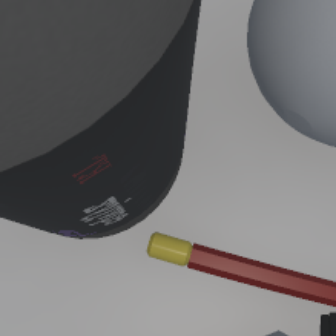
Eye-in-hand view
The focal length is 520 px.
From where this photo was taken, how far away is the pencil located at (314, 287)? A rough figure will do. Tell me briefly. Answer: About 5 inches from the camera.
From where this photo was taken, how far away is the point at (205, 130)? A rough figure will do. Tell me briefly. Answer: About 6 inches from the camera.
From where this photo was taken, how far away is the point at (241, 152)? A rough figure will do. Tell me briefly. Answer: About 6 inches from the camera.
